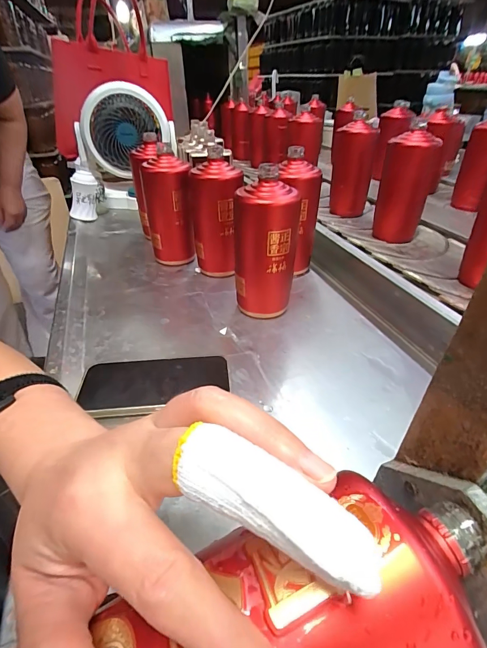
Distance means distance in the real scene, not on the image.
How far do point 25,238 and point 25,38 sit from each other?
3.142ft

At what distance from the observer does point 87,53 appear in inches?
32.24

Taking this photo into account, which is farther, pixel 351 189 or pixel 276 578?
pixel 351 189

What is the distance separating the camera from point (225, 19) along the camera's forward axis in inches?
52.57

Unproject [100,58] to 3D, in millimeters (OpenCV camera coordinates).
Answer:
(-336, -625, 810)

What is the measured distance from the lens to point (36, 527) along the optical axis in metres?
0.127

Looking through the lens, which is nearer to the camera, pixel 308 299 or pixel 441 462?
pixel 441 462

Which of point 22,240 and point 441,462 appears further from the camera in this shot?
point 22,240

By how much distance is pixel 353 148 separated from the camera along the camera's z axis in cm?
68.4

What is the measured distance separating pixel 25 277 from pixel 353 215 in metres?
1.000

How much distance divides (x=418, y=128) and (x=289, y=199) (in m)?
0.330

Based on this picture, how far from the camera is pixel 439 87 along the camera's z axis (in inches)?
47.09

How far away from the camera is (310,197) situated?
20.47 inches

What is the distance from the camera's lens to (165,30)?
4.001ft

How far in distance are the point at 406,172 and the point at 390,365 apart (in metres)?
0.363

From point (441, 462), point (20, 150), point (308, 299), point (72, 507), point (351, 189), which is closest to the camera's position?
point (72, 507)

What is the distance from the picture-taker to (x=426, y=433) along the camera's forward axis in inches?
7.01

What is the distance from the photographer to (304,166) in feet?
1.671

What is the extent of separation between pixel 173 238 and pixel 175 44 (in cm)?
113.6

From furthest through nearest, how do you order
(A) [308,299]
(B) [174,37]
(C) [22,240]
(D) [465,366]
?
(B) [174,37], (C) [22,240], (A) [308,299], (D) [465,366]

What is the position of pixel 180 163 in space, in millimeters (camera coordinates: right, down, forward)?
(-98, -250, 537)

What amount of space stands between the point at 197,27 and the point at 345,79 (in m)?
0.775

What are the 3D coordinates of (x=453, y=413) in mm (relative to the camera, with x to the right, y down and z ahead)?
(98, 42, 160)
